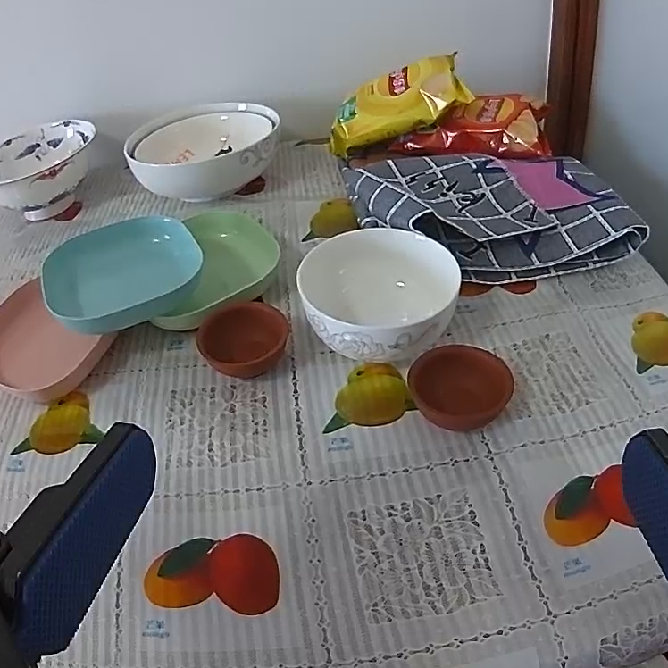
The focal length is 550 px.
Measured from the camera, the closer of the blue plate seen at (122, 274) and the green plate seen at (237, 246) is the blue plate.
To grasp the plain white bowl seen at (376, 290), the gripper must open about 4.6 inches.
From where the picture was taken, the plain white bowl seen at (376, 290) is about 17.7 inches away.
